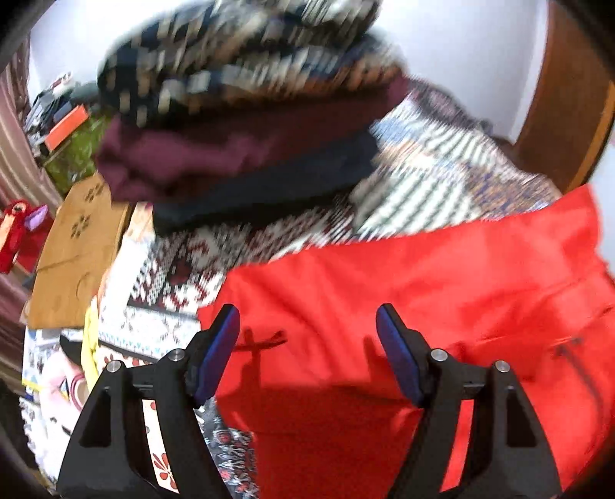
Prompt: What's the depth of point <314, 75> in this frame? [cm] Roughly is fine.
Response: 11 cm.

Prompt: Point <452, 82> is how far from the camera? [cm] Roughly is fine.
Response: 105 cm.

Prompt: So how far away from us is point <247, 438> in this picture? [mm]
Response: 135 mm.

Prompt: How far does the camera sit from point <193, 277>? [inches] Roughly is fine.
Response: 8 in.

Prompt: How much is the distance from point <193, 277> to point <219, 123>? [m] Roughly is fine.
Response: 0.15 m.

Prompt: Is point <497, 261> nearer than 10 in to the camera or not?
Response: Yep.

